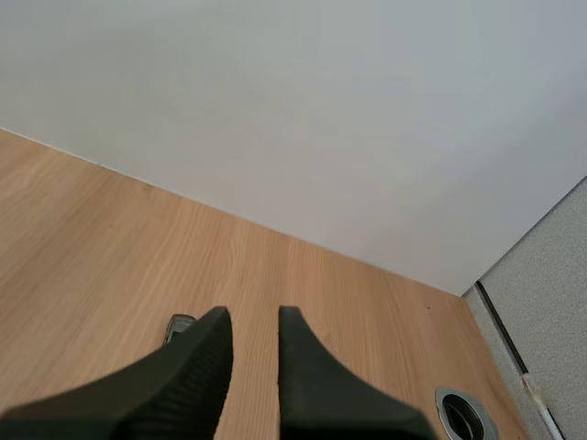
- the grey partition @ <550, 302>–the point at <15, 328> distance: 24.1 in
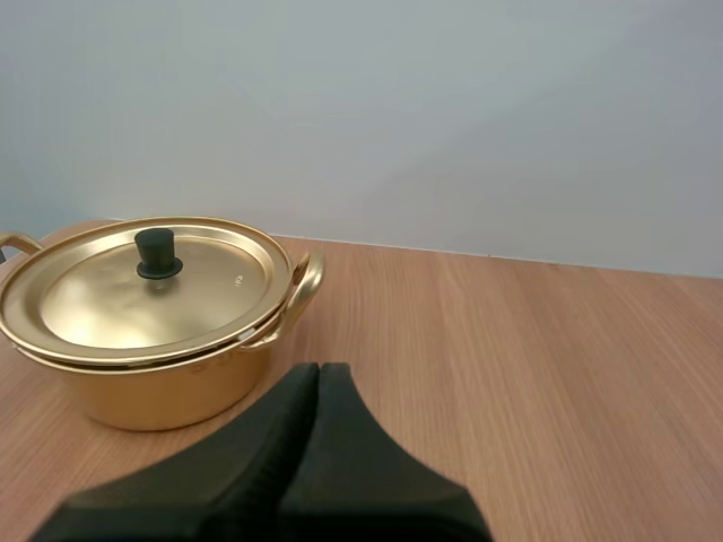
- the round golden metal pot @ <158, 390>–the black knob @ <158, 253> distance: 2.9 in
